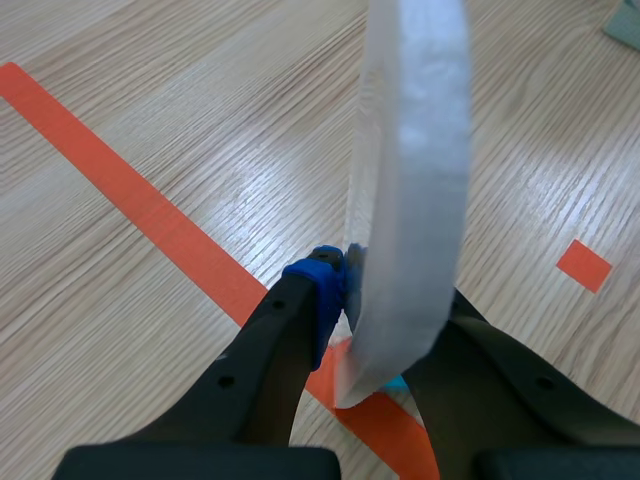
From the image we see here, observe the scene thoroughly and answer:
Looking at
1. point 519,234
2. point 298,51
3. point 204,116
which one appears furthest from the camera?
point 298,51

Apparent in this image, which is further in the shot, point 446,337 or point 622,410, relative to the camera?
point 622,410

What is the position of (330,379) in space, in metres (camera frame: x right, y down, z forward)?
(0.003, 0.053, 0.159)

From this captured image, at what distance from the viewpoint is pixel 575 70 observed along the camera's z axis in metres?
0.240

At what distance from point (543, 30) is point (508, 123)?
0.091 m

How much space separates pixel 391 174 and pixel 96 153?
7.80 inches

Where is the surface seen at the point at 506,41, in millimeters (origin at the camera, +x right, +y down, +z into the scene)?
(118, -134, 251)

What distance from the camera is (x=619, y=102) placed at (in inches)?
8.97

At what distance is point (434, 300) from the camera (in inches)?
2.99

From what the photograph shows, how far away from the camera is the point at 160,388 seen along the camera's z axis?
15.8cm

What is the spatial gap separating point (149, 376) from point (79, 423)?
0.030 meters

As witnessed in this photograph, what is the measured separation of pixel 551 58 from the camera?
0.802 ft

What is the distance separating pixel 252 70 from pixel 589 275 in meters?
0.214

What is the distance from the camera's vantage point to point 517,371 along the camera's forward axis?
84mm

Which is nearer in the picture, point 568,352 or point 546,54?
point 568,352

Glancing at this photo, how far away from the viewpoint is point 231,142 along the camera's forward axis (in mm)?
214

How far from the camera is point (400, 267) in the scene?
0.241ft

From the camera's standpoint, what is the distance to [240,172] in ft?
0.672

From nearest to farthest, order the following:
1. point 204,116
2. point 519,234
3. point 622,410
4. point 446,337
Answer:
point 446,337 < point 622,410 < point 519,234 < point 204,116

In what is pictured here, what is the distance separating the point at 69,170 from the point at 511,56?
10.55 inches

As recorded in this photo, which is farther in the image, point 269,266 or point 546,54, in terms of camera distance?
point 546,54

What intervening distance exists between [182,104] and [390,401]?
0.193 metres

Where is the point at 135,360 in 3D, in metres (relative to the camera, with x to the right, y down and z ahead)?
(-0.078, 0.047, 0.163)
